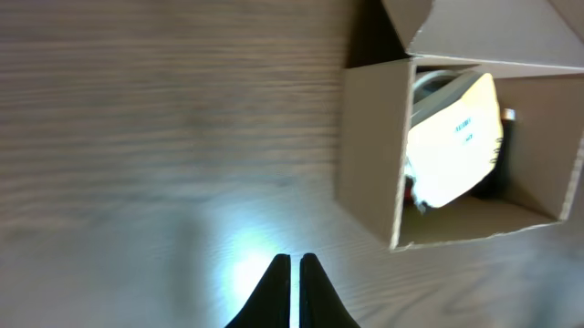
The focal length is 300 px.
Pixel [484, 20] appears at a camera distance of 23.6 cm.
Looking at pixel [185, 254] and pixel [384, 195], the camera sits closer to pixel [384, 195].
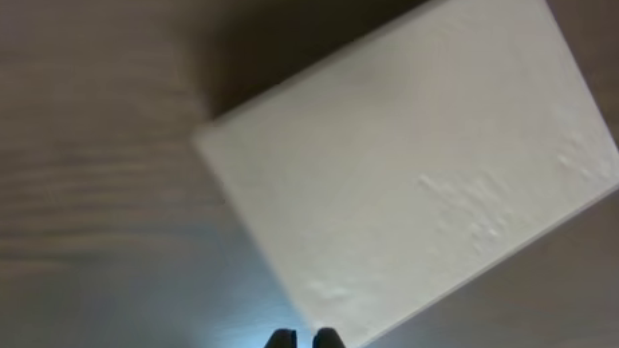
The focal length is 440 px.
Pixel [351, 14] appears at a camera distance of 32.8 cm.
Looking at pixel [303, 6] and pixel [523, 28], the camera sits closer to pixel [523, 28].
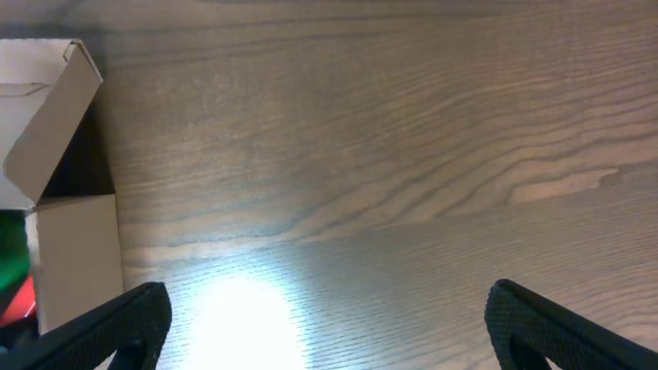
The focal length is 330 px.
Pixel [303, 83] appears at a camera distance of 32.5 cm.
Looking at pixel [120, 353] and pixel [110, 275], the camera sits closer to pixel [120, 353].
